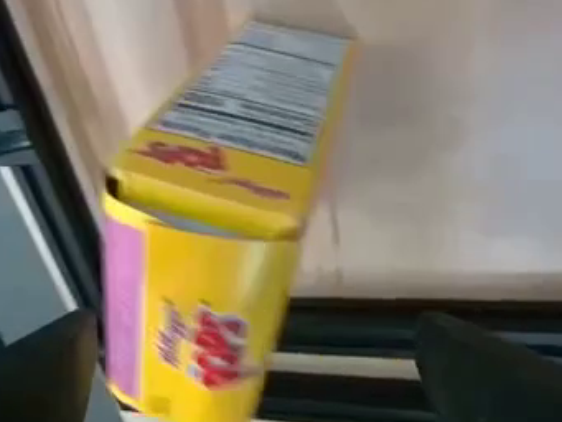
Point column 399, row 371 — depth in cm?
27.8
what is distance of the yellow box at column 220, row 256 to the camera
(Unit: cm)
10.6
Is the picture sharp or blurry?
Blurry, with soft detail
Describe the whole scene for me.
A yellow Kellogg's box with red lettering and a purple panel sits near a pale wooden surface, seen at a tilt. Dark rails or frame bars run along the left side and the lower part of the view. The dark tips of a gripper show at the two lower corners.
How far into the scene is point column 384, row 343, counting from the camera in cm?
25.4
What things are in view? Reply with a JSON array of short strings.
["yellow Kellogg's cereal box", "light wooden surface", "dark rails or frame bars", "two dark gripper fingers"]
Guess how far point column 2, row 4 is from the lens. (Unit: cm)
21.1
